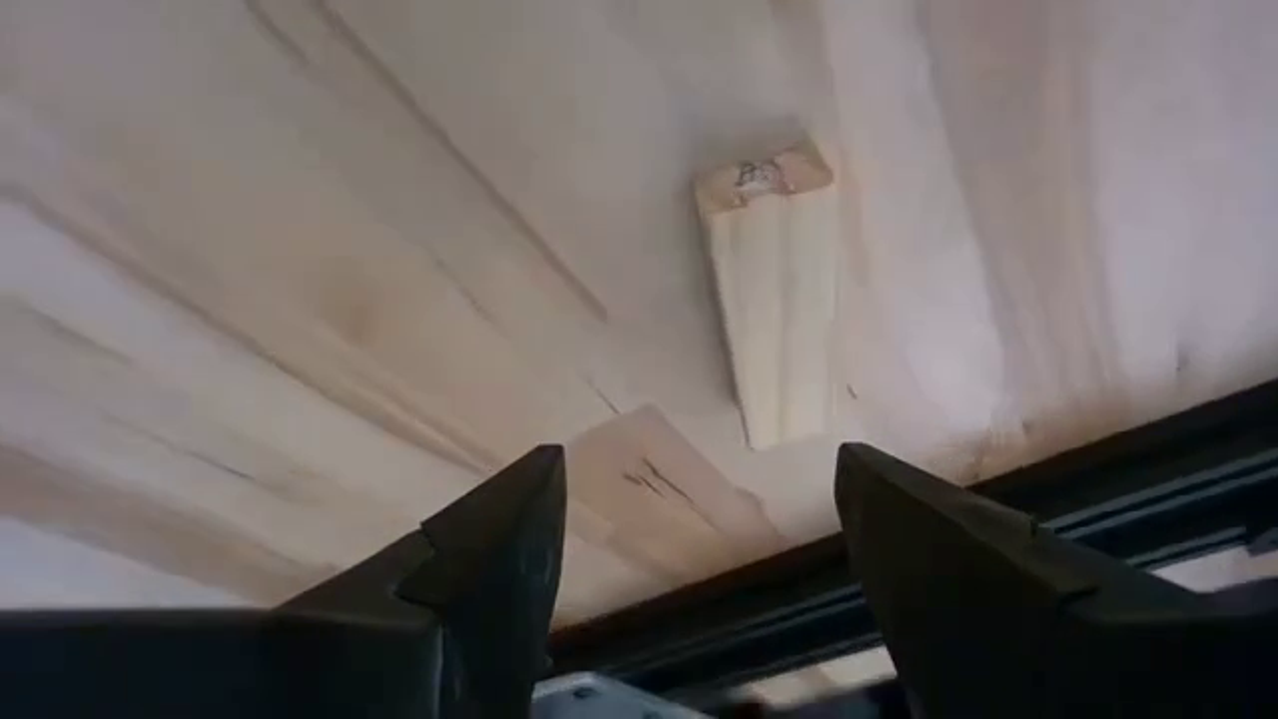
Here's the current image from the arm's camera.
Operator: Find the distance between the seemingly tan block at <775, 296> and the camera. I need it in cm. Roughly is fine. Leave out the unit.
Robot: 13
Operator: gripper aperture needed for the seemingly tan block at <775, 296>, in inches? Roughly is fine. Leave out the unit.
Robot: 1
